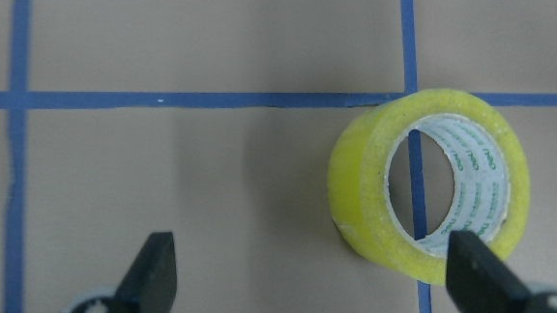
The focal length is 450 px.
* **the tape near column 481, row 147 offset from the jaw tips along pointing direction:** 13 cm
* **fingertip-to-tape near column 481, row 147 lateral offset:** 11 cm to the right
